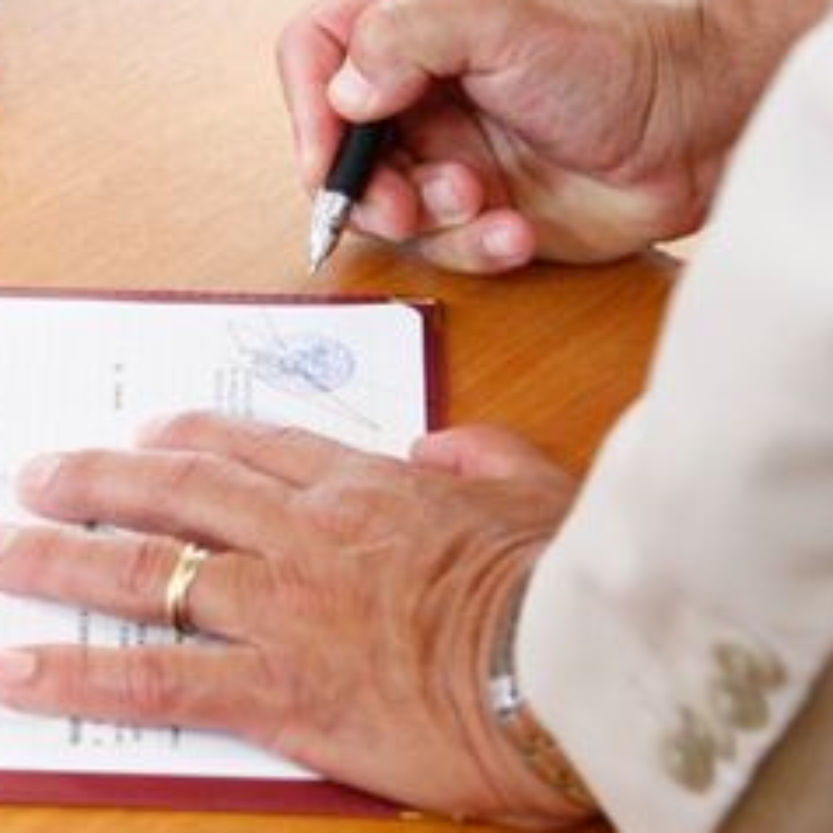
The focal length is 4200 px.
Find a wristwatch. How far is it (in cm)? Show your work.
Pixel: (526, 719)
Edge pixels: (498, 621), (589, 813)
Span in the image = √((589 - 498)² + (813 - 621)²) = 212 px
Actual span ≈ 5.3 cm
Distance from the camera = focal length · actual span / span in the image = 4200 · 5.3 / 212 = 105.0 cm
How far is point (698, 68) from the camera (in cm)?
123.3
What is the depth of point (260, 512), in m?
1.09
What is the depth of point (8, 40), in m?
1.29
